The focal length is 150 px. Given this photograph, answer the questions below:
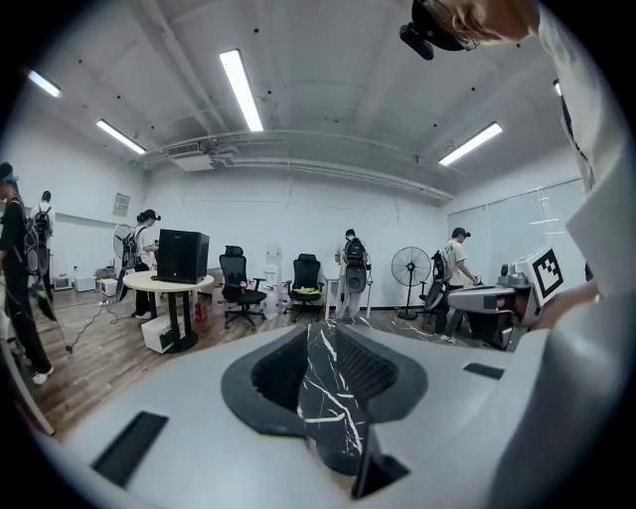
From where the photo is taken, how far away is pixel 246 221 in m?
2.83

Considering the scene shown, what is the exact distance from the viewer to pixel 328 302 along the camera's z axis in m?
2.42

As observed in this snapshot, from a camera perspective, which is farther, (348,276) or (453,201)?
(453,201)

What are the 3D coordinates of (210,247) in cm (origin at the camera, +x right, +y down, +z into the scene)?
(-224.5, -14.6, 274.5)

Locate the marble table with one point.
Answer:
(327, 408)

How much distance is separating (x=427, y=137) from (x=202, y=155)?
177.83 inches

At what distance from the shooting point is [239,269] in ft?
7.27

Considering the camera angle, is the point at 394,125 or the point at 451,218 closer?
the point at 394,125

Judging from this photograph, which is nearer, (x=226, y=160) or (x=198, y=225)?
(x=226, y=160)

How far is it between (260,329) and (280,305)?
71.8 cm

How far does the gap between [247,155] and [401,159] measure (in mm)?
3435

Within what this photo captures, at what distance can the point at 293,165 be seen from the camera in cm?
251.1

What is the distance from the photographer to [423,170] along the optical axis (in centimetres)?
291.5

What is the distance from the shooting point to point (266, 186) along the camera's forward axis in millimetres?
2892

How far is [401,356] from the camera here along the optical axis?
6.1 cm

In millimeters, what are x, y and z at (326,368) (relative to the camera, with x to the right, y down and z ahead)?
(31, 400, 449)

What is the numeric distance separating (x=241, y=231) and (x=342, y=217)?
205.6 cm

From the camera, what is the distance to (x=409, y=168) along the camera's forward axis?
2.91 meters
